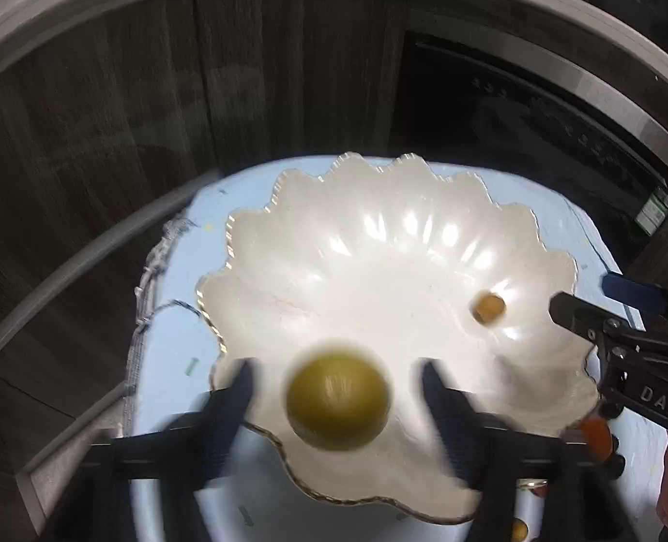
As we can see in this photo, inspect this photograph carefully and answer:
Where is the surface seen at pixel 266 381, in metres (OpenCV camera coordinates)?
(-0.040, 0.065, 0.165)

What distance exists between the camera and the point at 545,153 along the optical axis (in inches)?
15.56

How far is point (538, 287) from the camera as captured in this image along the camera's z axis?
0.215 meters

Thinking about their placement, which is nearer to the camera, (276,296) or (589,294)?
(276,296)

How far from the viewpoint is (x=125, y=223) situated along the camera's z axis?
371mm

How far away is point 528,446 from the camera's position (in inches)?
2.22

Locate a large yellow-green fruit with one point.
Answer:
(337,395)

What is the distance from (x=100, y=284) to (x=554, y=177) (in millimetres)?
804

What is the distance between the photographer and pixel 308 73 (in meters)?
0.440

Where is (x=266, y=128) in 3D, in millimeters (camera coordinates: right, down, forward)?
(-117, -249, 466)

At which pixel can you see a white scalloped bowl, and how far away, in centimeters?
(389, 267), 25.9 centimeters

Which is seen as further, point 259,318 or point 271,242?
point 271,242

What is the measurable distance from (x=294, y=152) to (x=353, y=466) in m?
0.541

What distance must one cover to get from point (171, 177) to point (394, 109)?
19.06 inches

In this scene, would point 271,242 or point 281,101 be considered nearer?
point 271,242

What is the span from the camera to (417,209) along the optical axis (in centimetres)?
26.9

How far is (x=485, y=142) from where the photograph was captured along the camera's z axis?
48.1cm

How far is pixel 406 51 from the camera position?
1.545ft

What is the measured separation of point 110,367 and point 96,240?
307 mm
